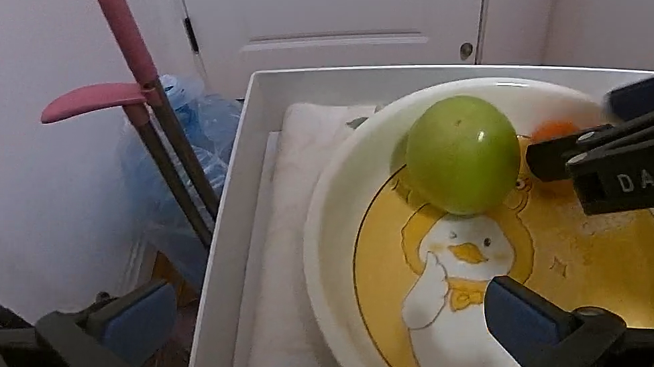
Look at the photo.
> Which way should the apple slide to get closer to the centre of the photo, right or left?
left
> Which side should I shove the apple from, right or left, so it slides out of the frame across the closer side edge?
left
